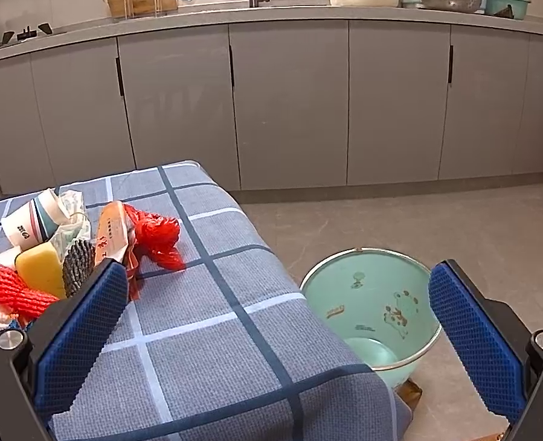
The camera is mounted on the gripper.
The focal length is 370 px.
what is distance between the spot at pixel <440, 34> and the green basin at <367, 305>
I get 1.08 m.
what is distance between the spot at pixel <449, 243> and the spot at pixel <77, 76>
I get 1.56 m.
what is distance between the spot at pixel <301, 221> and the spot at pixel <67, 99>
I get 1.07 m.
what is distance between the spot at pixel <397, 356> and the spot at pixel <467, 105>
I get 1.13 m.
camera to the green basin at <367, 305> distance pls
Roughly 0.66 m from the viewpoint.
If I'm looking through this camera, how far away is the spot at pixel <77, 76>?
The camera is 1.25 m from the spot at pixel <77, 76>.
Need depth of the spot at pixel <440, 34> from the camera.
Somewhere near 1.16 m.
